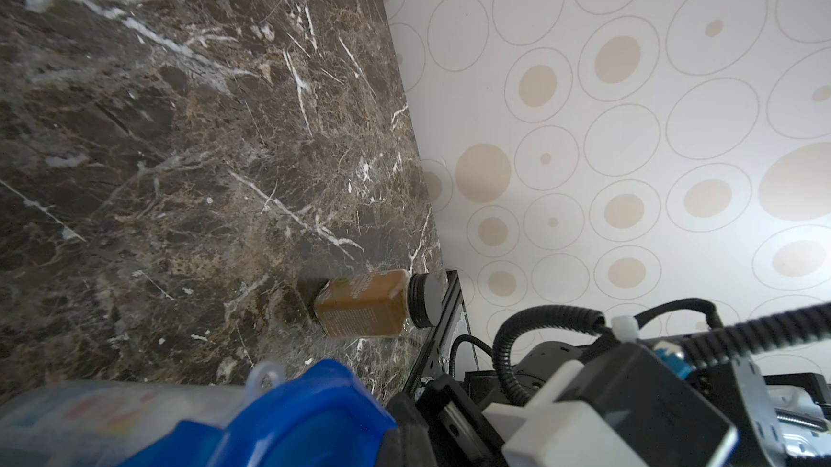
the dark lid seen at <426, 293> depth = 25.3 centimetres
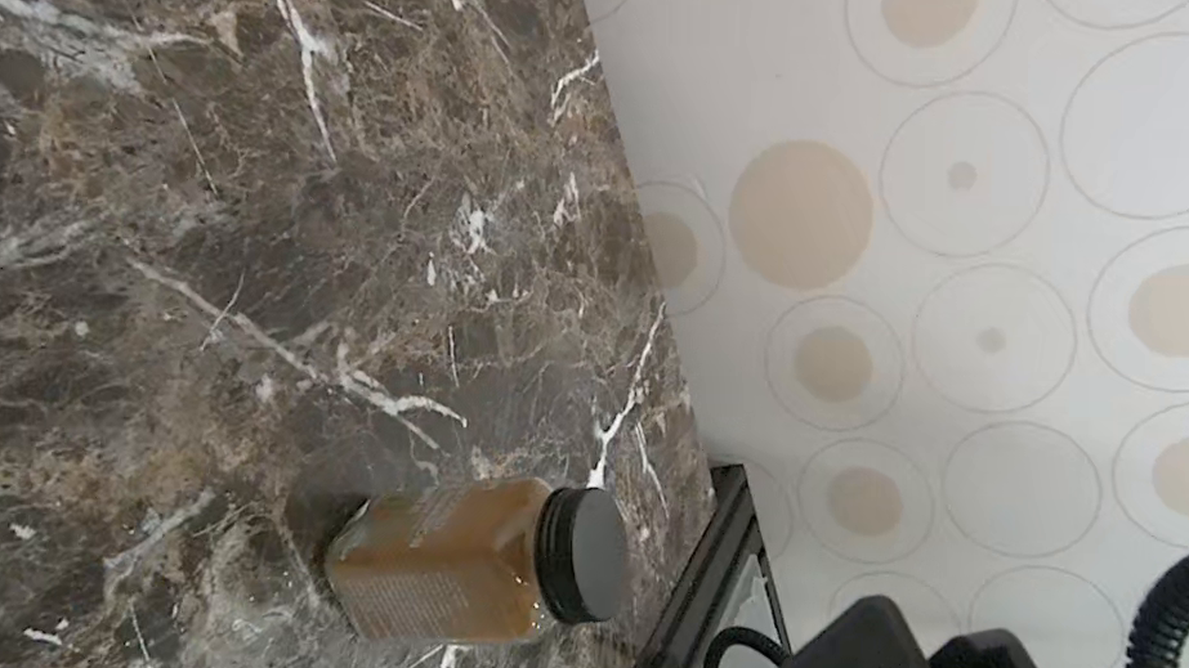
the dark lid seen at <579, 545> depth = 28.0 centimetres
